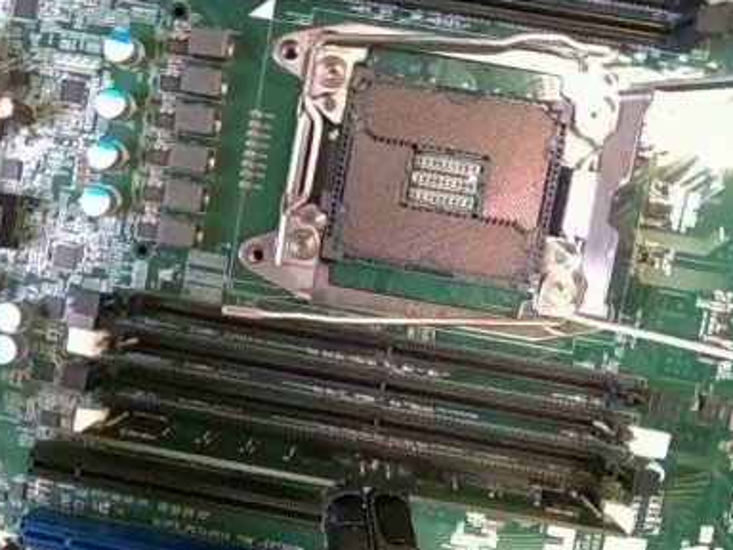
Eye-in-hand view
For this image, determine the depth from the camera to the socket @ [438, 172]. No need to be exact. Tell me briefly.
About 0.21 m.

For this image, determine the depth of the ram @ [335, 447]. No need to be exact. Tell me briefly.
About 0.20 m.

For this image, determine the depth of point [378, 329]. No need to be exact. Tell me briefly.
About 0.21 m.

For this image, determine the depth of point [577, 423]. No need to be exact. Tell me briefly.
About 0.20 m.

